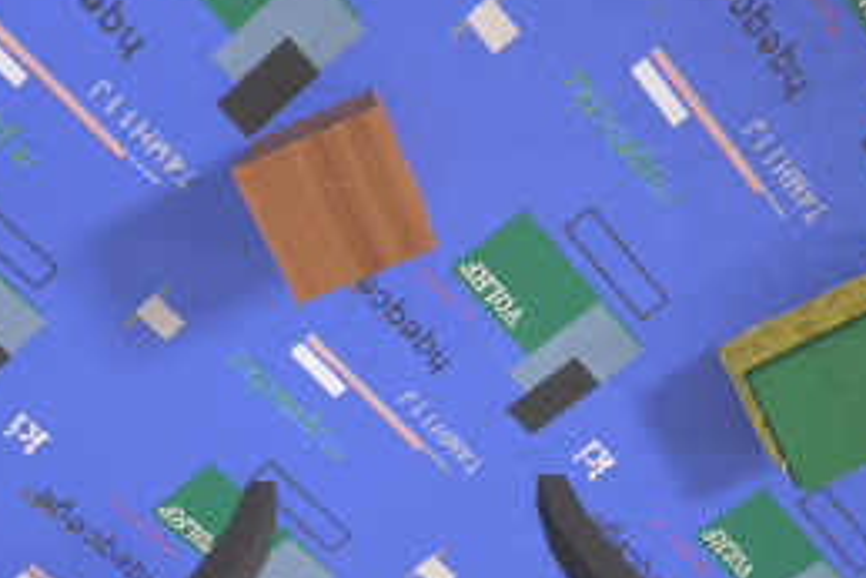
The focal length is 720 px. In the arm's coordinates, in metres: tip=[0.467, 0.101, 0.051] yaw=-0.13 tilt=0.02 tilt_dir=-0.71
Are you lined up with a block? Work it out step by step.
Block: at (336, 195)
Going straight down, the gripper lands at: (393, 322)
Error right in the image: about -0.017 m
Error up in the image: about 0.064 m
Image right, in the arm's axes = (cos(yaw), sin(yaw)) = (cos(-0.13), sin(-0.13)) = (0.992, -0.130)
Image up, in the arm's axes = (-sin(yaw), cos(yaw)) = (0.130, 0.992)
Move = error right * image right + error up * image up = -0.017 * (0.992, -0.130) + 0.064 * (0.130, 0.992) = (-0.009, 0.066) m
Target = tip + move = (0.467, 0.101) + (-0.009, 0.066) = (0.458, 0.167) m
Distance to move = sqrt((-0.009)^2 + 0.066^2) = 0.067 m
Lined up (within 0.02 m)? 0.067 >= 0.02, so no
